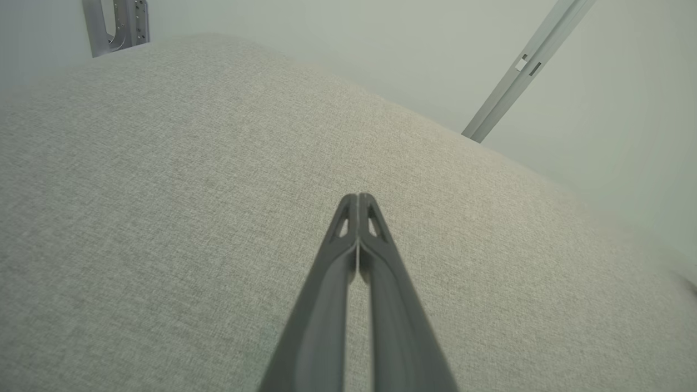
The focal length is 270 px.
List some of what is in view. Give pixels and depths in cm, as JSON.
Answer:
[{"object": "slanted metal rail", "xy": [522, 68], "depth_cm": 60.9}]

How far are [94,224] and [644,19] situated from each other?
34.88 inches

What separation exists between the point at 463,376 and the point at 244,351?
13.2cm

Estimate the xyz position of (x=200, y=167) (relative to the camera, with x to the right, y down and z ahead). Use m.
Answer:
(-0.108, -0.021, 0.197)

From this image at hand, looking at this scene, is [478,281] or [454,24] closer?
[478,281]

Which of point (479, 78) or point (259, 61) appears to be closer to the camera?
point (259, 61)

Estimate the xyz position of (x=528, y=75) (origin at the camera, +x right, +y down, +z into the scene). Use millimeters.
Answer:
(423, -282, 615)

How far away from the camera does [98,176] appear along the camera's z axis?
16.6 cm

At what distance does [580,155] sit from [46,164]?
0.973 metres

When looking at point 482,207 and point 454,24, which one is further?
point 454,24

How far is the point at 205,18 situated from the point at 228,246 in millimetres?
727

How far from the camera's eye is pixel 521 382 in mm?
177

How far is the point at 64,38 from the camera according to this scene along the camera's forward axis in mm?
525

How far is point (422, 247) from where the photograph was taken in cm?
22.1

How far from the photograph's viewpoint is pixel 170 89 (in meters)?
0.246

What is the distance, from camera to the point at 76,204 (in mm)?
152

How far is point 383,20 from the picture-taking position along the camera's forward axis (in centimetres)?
58.9

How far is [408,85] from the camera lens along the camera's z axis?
67.7 centimetres
